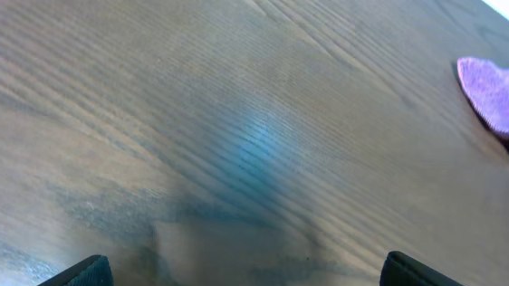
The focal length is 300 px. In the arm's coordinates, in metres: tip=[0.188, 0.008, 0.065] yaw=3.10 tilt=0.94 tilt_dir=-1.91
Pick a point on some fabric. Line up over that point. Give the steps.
Fabric: at (495, 86)
Where the gripper would land: (186, 279)
Gap right in the picture ~ 0.373 m
Gap up in the picture ~ 0.237 m
Picture right, in the arm's axes = (cos(yaw), sin(yaw)) = (cos(3.10), sin(3.10)) = (-0.999, 0.042)
Picture up, in the arm's axes = (-sin(yaw), cos(yaw)) = (-0.042, -0.999)
Move = gap right * picture right + gap up * picture up = 0.373 * (-0.999, 0.042) + 0.237 * (-0.042, -0.999) = (-0.383, -0.221) m
Target = tip + move = (0.188, 0.008) + (-0.383, -0.221) = (-0.195, -0.213) m
Distance to move = sqrt((-0.383)**2 + (-0.221)**2) = 0.442 m
Already lined up (within 0.02 m)? 0.442 >= 0.02, so no
